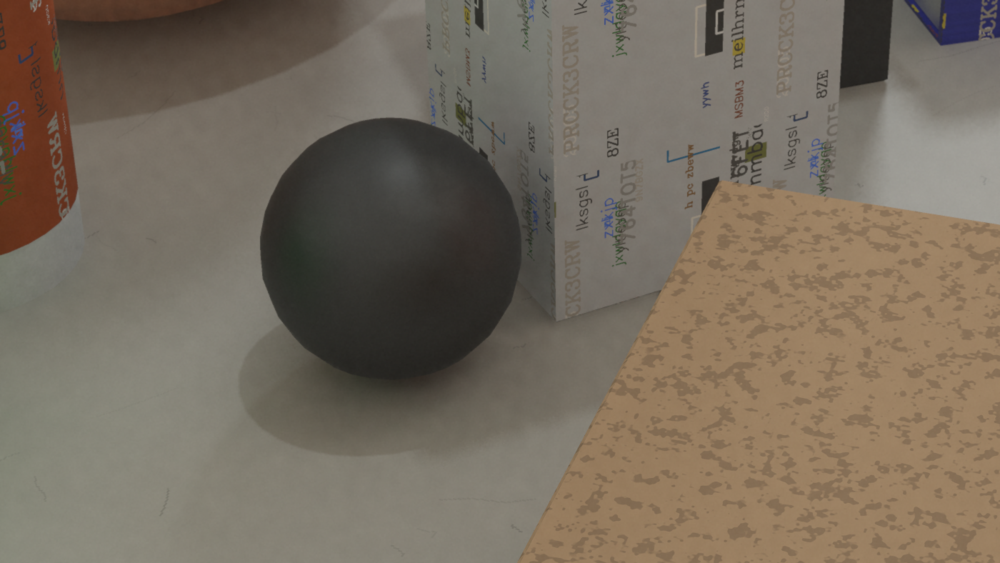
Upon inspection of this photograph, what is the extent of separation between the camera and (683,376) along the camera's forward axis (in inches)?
17.02

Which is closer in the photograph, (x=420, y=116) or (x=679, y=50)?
(x=679, y=50)

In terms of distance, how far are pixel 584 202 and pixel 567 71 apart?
0.034m

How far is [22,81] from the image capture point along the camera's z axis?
0.576 metres

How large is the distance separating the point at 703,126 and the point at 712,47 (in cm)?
2.0

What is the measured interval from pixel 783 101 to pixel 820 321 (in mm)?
150

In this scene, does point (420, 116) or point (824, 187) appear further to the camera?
point (420, 116)

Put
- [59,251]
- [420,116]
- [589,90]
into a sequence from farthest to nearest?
[420,116]
[59,251]
[589,90]

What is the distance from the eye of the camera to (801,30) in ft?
1.899

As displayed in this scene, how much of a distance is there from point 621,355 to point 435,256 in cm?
6.1

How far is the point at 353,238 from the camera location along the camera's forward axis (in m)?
0.537

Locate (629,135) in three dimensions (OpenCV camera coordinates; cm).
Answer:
(2.8, -3.2, 57.1)

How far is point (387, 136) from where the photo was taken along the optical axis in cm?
54.9

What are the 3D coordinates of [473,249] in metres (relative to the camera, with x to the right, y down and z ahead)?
(-0.006, -0.007, 0.543)

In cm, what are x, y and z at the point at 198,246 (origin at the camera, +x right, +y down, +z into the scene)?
(-7.2, -0.8, 62.0)

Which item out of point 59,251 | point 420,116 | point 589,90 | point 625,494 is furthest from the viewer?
point 420,116

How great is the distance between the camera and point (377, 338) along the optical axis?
0.544 m

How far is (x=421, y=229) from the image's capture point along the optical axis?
538 millimetres

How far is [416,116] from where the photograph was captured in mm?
669

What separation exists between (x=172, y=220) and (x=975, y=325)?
248 mm

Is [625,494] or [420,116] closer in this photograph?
[625,494]

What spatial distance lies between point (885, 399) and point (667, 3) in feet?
0.514

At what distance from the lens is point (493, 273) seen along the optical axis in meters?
0.548
